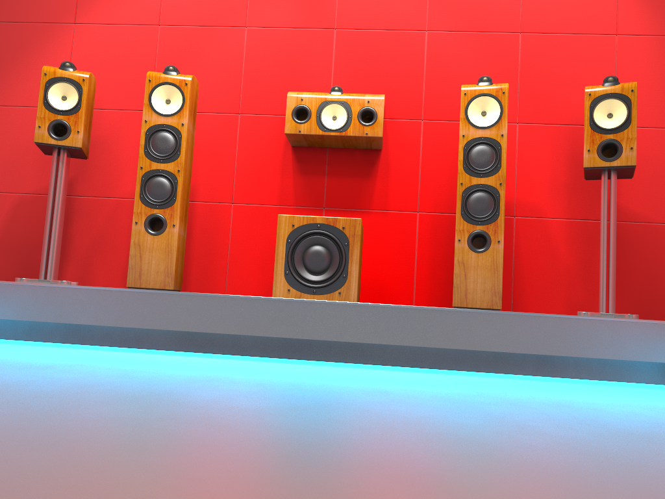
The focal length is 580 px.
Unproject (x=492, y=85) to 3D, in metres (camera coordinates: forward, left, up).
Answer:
(2.55, -0.71, 0.72)

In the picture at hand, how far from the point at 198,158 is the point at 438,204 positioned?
1.33m

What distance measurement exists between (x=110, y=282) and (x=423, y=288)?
5.54 ft

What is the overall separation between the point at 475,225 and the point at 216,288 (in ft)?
4.54

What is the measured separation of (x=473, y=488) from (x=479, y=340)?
4.72 feet

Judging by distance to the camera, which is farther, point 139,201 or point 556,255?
point 556,255

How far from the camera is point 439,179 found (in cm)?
305

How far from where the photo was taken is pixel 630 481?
0.87 metres

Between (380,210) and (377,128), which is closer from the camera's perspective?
(377,128)

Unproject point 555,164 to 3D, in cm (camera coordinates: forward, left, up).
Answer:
(301, -117, 45)

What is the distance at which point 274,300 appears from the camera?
2255 millimetres

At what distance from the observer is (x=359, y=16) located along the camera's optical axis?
3.17 m

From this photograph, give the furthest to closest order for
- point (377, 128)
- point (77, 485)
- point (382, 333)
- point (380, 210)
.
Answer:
1. point (380, 210)
2. point (377, 128)
3. point (382, 333)
4. point (77, 485)

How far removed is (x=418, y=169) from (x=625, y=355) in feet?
4.55

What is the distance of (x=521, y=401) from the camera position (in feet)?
5.28

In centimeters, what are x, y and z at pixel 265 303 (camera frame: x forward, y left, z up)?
(226, 26, -21)

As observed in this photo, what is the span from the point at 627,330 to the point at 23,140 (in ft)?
10.4

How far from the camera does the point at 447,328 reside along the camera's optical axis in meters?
2.19

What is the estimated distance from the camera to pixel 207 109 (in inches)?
125

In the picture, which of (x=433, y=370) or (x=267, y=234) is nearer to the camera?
(x=433, y=370)

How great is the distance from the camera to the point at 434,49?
3122mm

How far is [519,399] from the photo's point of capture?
65.3 inches

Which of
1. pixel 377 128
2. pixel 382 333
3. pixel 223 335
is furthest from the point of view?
pixel 377 128
